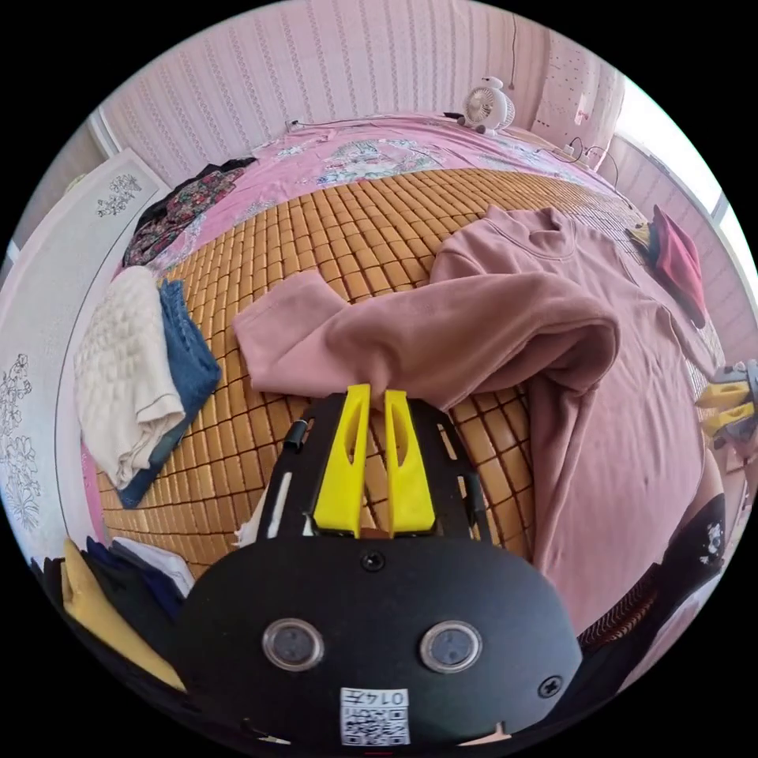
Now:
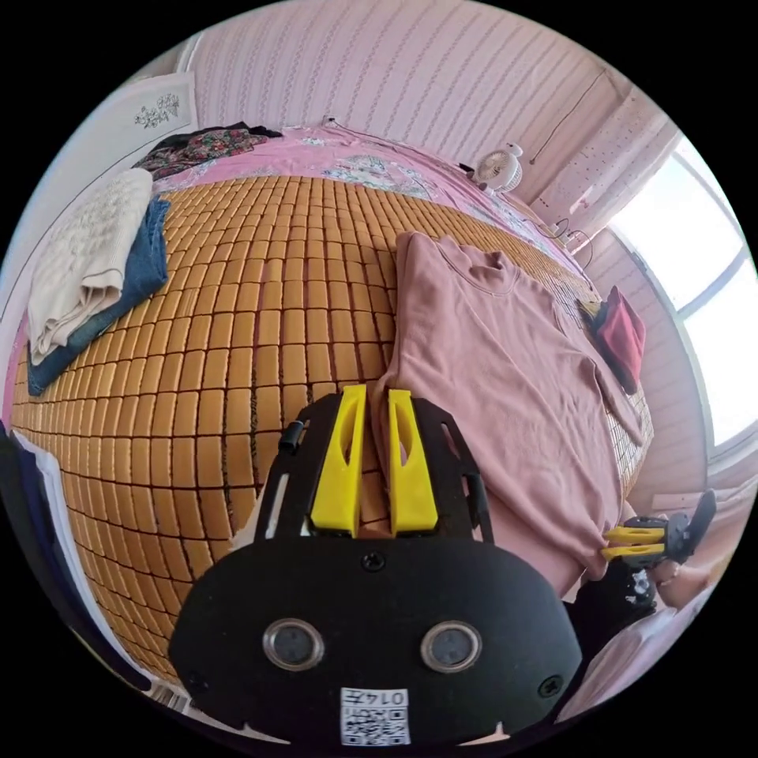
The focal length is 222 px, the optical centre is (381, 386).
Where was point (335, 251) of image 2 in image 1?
[379, 278]
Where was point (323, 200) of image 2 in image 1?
[336, 217]
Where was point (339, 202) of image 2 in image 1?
[353, 211]
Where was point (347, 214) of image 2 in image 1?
[368, 223]
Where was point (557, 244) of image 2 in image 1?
[580, 166]
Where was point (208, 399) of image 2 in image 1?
hidden
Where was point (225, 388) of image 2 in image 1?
hidden
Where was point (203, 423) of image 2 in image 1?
hidden
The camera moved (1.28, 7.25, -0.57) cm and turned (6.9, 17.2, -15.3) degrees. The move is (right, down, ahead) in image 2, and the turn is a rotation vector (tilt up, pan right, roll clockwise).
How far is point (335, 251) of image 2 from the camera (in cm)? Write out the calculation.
Match in image 1: (379, 278)
Lens distortion: too large to triangulate
Estimated depth ≈ 25.4 cm
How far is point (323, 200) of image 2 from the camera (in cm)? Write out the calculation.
Match in image 1: (336, 217)
Lens distortion: too large to triangulate
Estimated depth ≈ 30.8 cm
